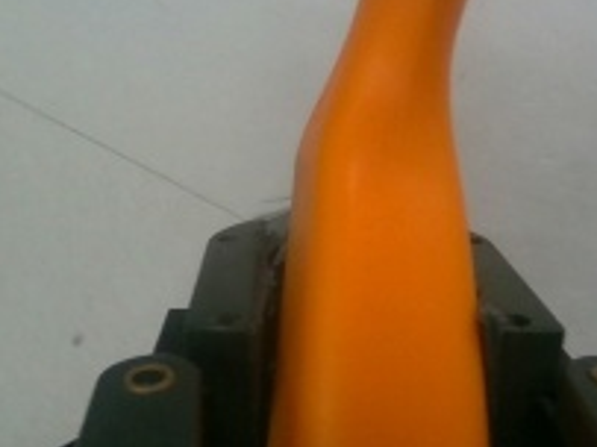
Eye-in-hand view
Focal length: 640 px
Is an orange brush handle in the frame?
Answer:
yes
